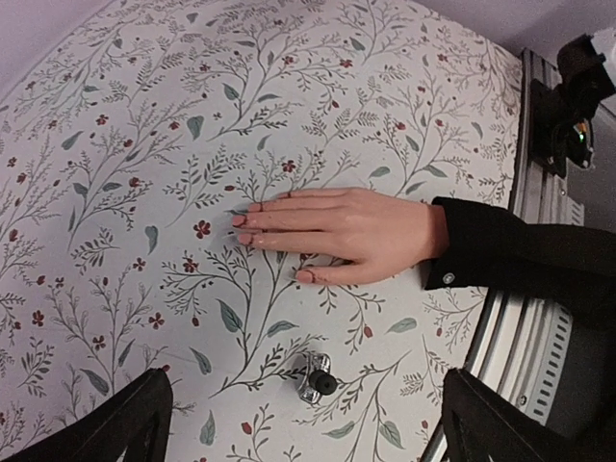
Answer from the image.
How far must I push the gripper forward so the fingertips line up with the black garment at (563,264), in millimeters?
Something like 150 millimeters.
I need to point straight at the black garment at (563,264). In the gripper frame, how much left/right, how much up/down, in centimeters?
It's 25.2 centimeters to the right and 5.4 centimeters down in the gripper's frame.
